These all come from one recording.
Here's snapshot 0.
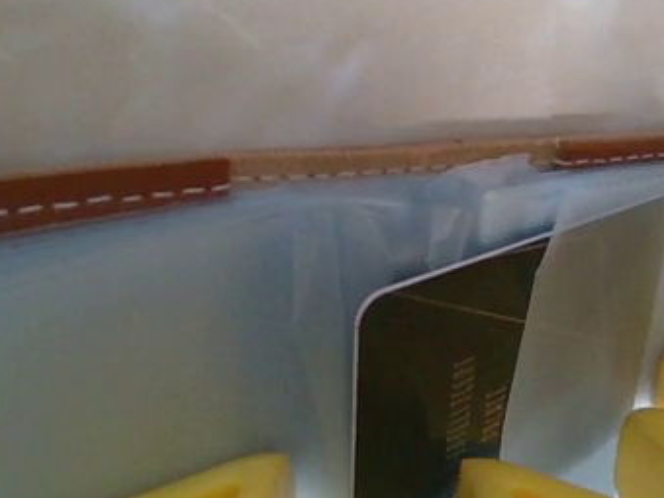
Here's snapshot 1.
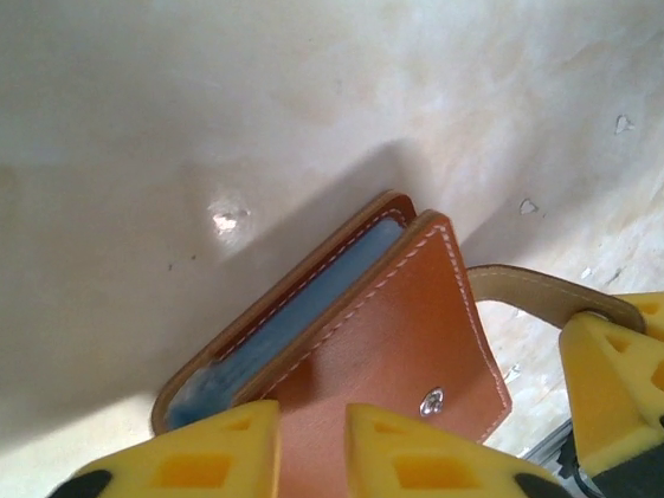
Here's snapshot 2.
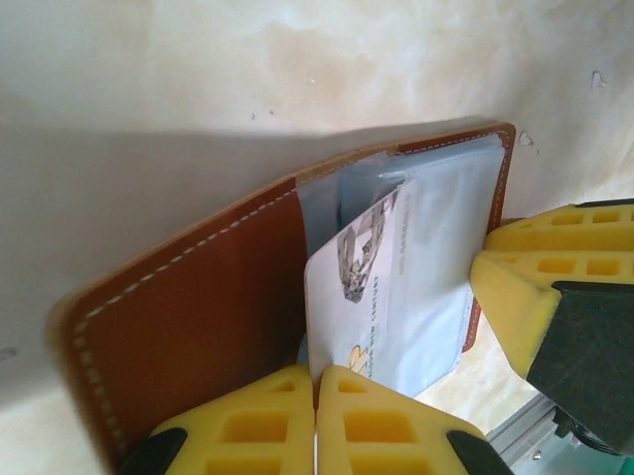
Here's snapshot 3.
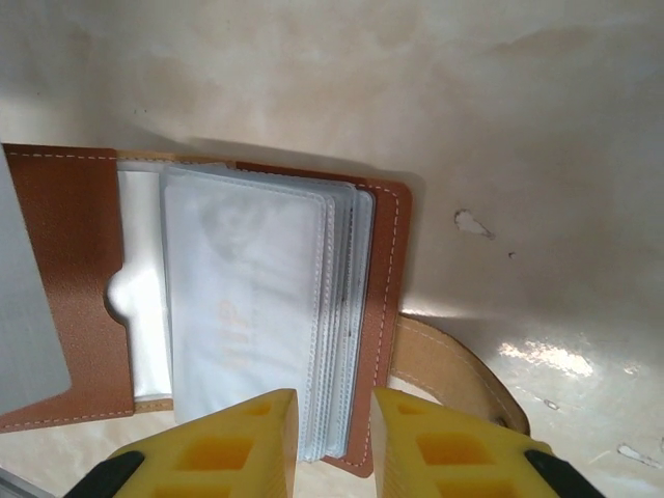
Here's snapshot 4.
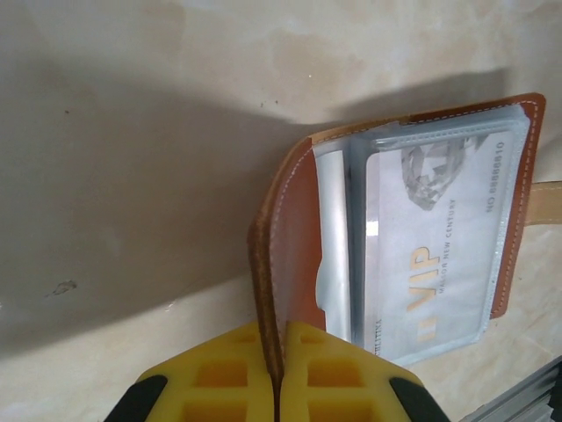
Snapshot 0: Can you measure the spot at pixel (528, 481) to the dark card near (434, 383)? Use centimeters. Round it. 2 cm
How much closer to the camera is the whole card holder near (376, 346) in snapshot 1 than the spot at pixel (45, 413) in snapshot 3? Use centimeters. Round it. 4 cm
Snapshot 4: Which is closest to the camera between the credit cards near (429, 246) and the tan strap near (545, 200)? the credit cards
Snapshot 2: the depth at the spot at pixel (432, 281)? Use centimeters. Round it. 13 cm
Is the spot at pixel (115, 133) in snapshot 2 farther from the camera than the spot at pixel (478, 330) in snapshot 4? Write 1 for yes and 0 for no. 0
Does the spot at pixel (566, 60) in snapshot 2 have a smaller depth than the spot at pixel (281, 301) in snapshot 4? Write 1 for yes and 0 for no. 0
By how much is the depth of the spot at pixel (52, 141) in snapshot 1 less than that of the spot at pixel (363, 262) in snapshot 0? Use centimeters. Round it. 2 cm
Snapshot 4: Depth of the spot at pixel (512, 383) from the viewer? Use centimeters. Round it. 25 cm
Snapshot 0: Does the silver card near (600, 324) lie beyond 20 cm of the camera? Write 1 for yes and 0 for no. 0
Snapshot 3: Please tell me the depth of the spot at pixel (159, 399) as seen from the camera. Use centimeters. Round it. 16 cm
